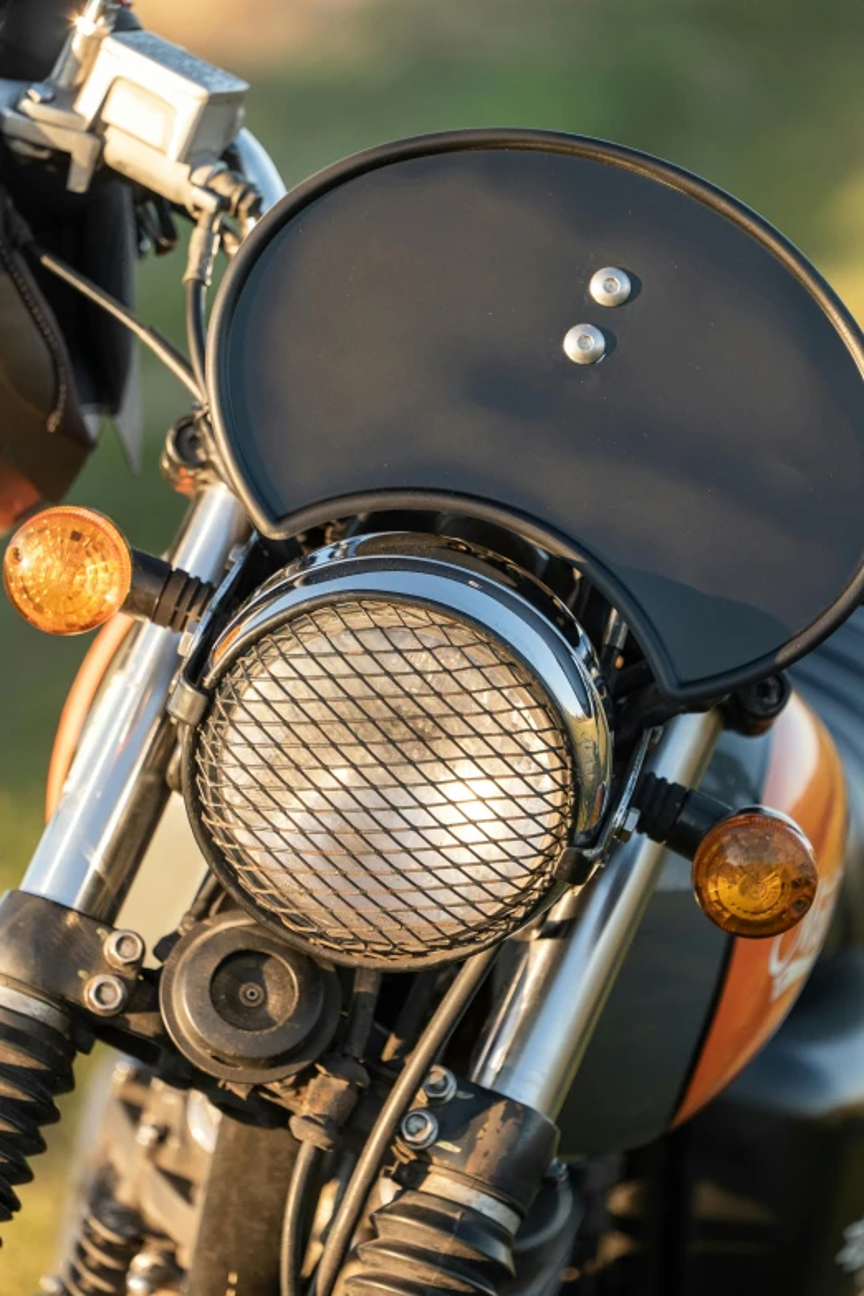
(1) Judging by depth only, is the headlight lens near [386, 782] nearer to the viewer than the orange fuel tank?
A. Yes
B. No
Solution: A
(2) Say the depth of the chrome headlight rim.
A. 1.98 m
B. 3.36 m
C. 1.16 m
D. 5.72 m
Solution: C
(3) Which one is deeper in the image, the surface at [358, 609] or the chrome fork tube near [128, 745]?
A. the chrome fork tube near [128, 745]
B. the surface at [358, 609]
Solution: A
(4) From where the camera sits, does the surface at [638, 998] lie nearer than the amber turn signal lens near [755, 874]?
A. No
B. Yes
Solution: A
